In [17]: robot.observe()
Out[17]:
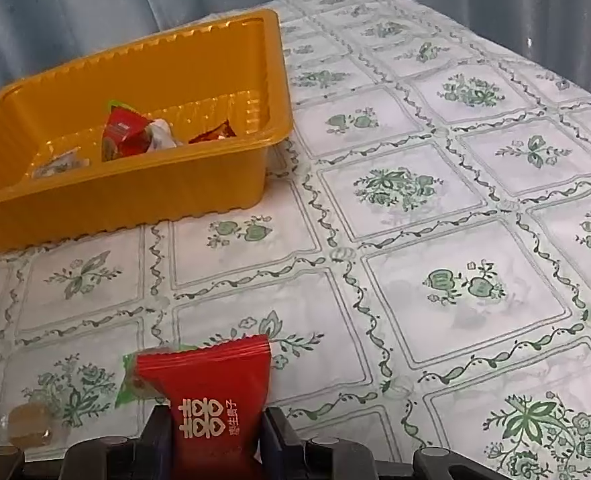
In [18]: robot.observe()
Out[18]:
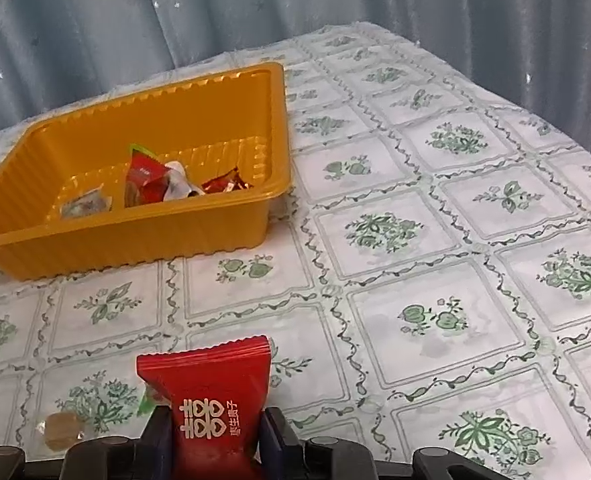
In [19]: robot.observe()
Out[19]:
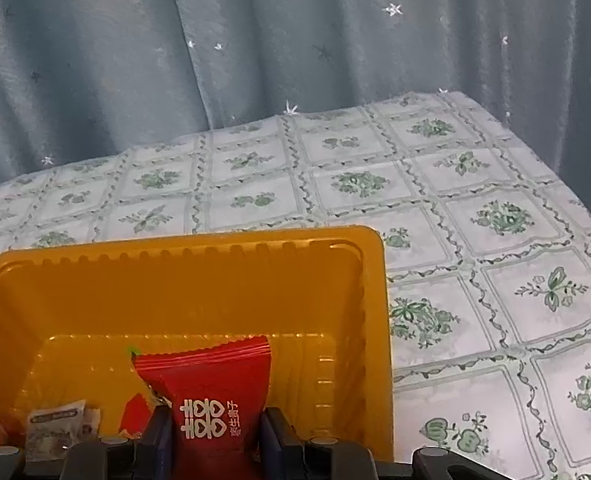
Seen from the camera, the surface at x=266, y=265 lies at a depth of 30 centimetres.
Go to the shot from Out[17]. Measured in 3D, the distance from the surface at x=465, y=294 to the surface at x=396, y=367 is 5 centimetres.
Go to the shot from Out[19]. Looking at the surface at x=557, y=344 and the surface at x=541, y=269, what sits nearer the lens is the surface at x=557, y=344.
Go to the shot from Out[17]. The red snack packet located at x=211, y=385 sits 14 centimetres from the camera.
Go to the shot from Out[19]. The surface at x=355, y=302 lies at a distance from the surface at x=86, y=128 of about 54 centimetres.
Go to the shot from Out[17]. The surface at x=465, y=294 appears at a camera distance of 23 centimetres.
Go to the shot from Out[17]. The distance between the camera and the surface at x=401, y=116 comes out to 36 centimetres.
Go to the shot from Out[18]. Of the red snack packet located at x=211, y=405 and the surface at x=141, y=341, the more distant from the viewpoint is the surface at x=141, y=341.
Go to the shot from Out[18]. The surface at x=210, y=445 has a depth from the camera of 12 centimetres.
